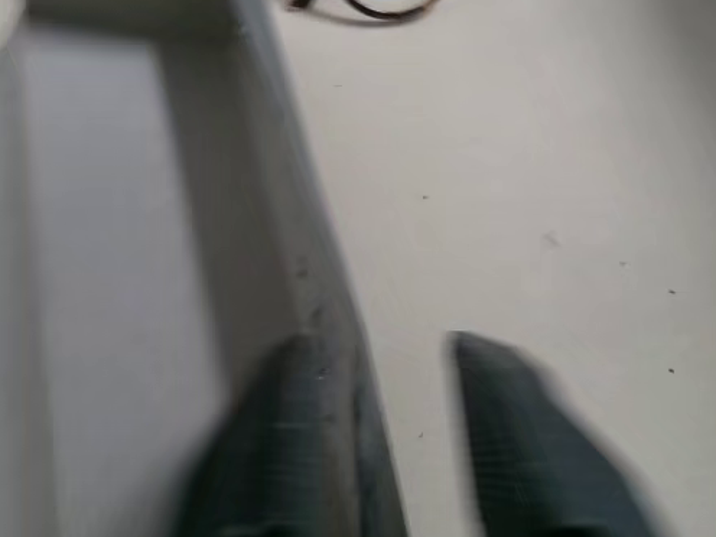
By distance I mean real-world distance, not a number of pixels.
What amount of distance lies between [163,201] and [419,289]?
0.067m

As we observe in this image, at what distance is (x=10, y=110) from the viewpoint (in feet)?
0.470

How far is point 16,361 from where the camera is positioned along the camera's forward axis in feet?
0.381

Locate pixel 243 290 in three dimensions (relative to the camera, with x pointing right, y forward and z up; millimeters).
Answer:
(-27, 132, -5)

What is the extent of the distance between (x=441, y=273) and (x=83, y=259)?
0.087 m

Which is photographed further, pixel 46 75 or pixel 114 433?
pixel 46 75

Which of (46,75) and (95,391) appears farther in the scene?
(46,75)

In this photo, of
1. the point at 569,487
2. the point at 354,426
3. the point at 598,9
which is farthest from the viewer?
the point at 598,9

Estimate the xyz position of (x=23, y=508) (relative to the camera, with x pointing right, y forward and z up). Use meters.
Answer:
(-0.065, 0.104, -0.047)

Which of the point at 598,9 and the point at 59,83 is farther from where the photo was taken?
the point at 598,9

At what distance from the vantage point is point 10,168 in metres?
0.136

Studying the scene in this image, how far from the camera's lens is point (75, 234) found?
13.1cm

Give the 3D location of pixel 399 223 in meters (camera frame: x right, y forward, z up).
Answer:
(0.011, 0.151, 0.012)

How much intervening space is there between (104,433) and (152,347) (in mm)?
21

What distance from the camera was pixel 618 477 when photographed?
0.066 m

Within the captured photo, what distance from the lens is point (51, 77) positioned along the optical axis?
0.149 meters

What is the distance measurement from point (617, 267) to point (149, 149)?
13.0cm

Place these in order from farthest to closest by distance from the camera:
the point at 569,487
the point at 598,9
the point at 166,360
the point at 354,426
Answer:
the point at 598,9 → the point at 166,360 → the point at 354,426 → the point at 569,487

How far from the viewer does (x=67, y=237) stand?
13.1 cm

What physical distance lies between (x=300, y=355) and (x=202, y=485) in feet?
0.097

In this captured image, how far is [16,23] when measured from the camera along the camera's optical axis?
15.5 centimetres

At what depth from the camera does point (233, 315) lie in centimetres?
12.9
